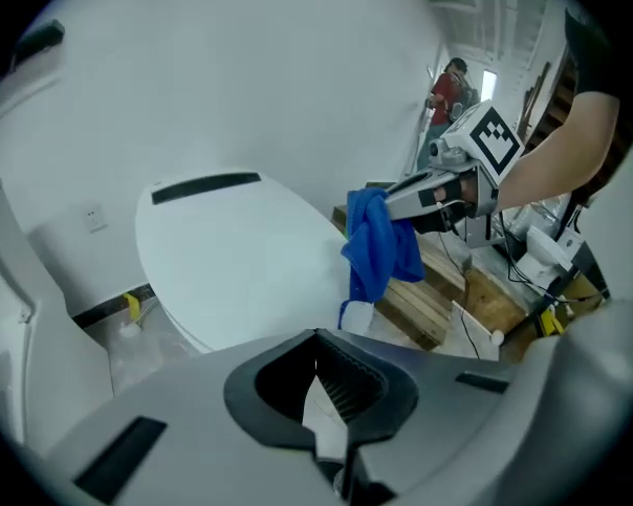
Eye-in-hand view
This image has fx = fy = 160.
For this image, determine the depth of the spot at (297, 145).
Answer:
Around 685 millimetres.
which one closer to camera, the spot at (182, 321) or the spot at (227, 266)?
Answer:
The spot at (182, 321).
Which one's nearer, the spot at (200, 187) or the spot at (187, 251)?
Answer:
The spot at (187, 251).
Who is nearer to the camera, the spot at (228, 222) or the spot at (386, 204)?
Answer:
The spot at (386, 204).
